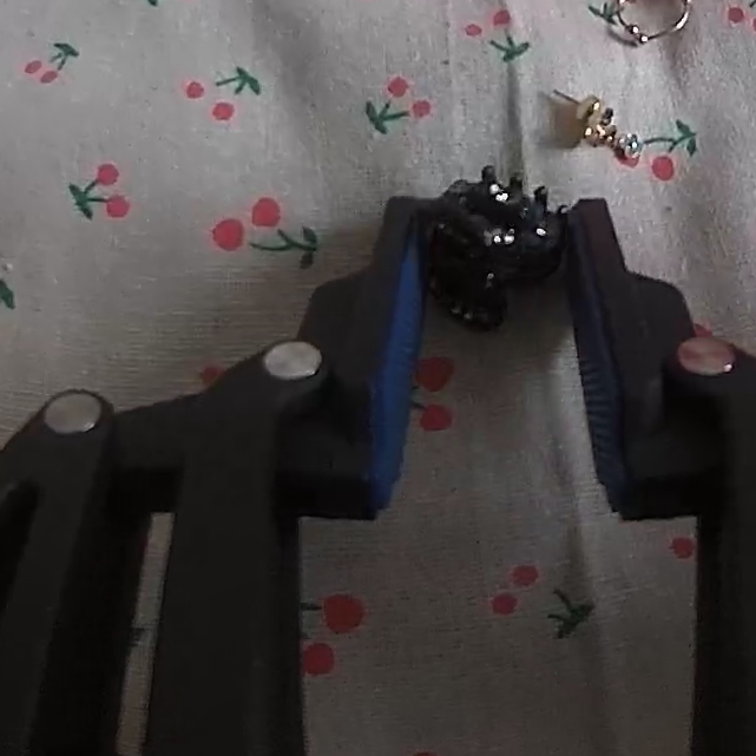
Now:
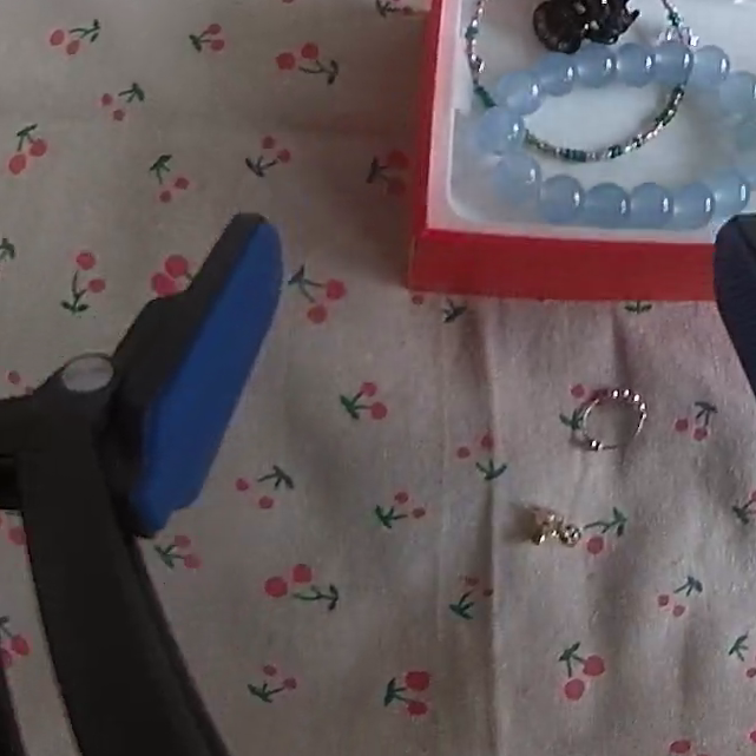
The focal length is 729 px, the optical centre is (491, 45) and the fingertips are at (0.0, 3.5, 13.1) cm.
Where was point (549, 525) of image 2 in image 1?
[594, 117]
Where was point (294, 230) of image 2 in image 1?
out of view
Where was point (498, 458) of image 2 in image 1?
[517, 34]
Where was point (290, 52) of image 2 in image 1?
out of view
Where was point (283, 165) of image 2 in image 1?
out of view
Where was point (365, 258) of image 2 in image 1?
out of view
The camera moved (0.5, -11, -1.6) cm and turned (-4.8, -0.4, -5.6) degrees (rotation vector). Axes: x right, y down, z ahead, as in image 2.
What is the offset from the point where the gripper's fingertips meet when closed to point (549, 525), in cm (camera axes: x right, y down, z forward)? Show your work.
Match in image 1: (594, 117)
Lens distortion: too large to triangulate
Estimated depth ~ 14.7 cm
Right of the camera ~ 1.4 cm
Down from the camera ~ 11.6 cm
Offset = (right, down, depth) - fingertips = (1.4, 11.6, 14.7) - (0.0, 3.5, 13.1) = (1.4, 8.1, 1.6) cm
Between the fingers? no
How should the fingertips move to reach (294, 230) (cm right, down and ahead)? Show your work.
Match in image 1: out of view, so can't triangulate
Estimated depth ~ 17.3 cm
Right of the camera ~ -4.9 cm
Down from the camera ~ 4.6 cm
Offset = (right, down, depth) - fingertips = (-4.9, 4.6, 17.3) - (0.0, 3.5, 13.1) = (-4.9, 1.1, 4.2) cm
Between the fingers? no
